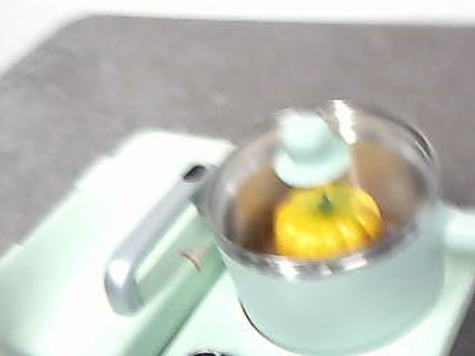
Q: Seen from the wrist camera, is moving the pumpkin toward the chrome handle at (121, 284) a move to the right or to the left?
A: Left
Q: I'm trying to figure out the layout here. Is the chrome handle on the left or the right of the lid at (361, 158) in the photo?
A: Left
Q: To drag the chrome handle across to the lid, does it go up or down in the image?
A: Up
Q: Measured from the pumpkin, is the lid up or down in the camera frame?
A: Up
